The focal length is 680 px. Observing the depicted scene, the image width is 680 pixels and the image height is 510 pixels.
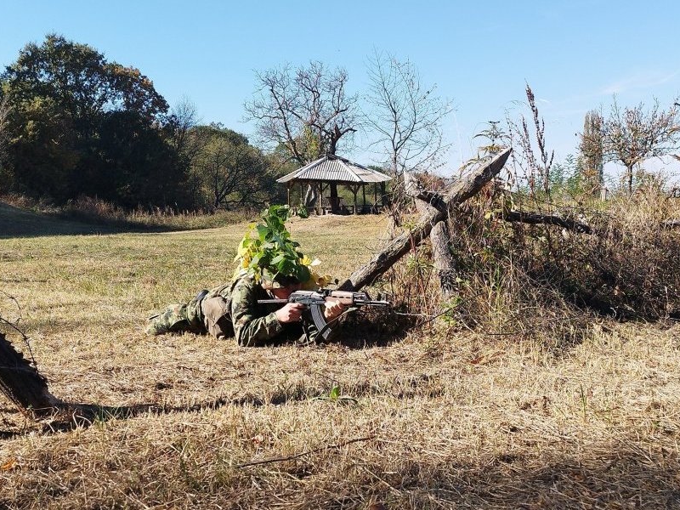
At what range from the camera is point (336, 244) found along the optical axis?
20648 mm

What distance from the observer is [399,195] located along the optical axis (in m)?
6.75

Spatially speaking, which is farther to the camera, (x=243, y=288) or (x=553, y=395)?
(x=243, y=288)

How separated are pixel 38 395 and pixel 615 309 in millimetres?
4708

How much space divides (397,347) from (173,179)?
36.0 meters

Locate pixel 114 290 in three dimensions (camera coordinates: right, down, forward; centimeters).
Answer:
(-312, 49, 920)

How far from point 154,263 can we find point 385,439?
1078 centimetres

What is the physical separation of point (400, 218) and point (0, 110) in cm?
3033

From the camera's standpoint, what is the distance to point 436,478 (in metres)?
2.98

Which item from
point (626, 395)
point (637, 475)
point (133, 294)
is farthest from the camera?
point (133, 294)

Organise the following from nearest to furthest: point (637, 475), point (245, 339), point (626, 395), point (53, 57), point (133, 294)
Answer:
point (637, 475) → point (626, 395) → point (245, 339) → point (133, 294) → point (53, 57)

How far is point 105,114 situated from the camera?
40.7 m

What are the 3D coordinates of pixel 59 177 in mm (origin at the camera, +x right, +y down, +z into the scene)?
(-14815, -4119, 35000)

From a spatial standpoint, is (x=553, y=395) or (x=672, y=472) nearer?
(x=672, y=472)

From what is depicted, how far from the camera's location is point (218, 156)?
47.4 metres

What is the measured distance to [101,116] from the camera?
40631mm

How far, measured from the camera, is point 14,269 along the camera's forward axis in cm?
1151

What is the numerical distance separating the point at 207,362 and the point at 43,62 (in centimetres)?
4031

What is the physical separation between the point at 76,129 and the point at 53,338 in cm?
3678

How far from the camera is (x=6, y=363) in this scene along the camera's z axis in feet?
11.4

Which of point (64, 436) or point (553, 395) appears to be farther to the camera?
point (553, 395)

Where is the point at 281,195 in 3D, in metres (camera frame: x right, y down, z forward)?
(-4.29, -4.39, 49.69)

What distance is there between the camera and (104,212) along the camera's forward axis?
107 feet
